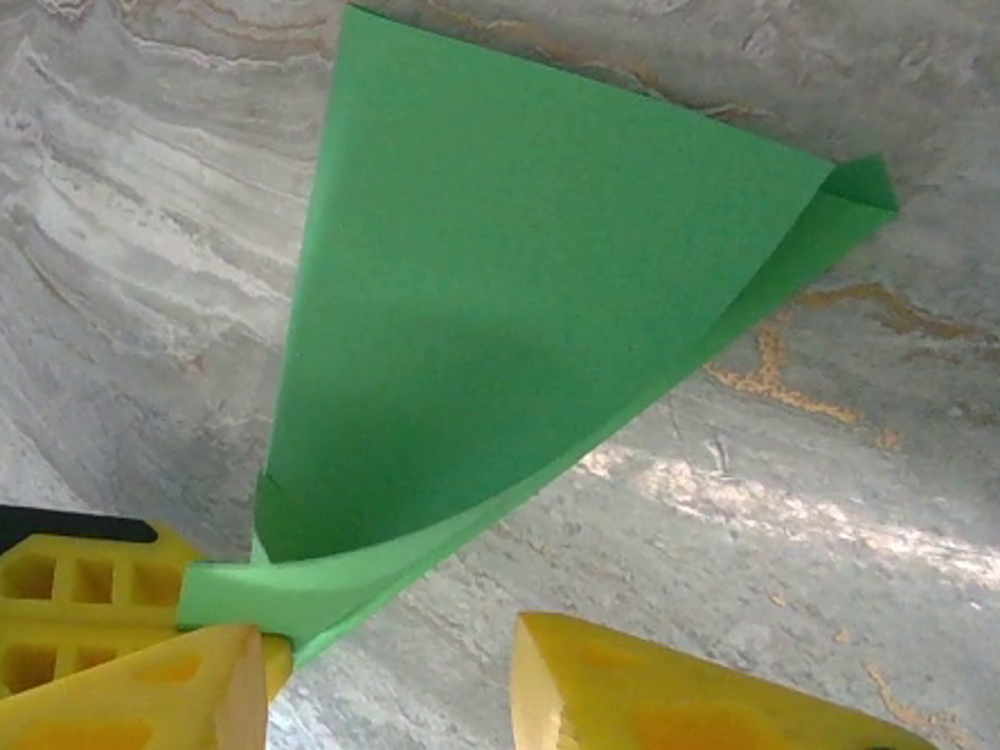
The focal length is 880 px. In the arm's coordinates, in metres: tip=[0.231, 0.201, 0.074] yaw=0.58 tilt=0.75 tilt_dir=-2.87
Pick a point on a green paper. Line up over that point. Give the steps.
Green paper: pixel (539, 242)
Spot straight below the gripper: (643, 480)
Error right in the picture: about -0.018 m
Error up in the picture: about 0.037 m
Picture right, in the arm's axes = (cos(yaw), sin(yaw)) = (cos(0.58), sin(0.58)) = (0.836, 0.548)
Picture up, in the arm's axes = (-sin(yaw), cos(yaw)) = (-0.548, 0.836)
Move = error right * picture right + error up * picture up = -0.018 * (0.836, 0.548) + 0.037 * (-0.548, 0.836) = (-0.035, 0.021) m
Goal = tip + move = (0.231, 0.201) + (-0.035, 0.021) = (0.196, 0.222) m
Distance to move = sqrt((-0.035)^2 + 0.021^2) = 0.041 m
Lined up already (within 0.02 m)? 0.041 >= 0.02, so no
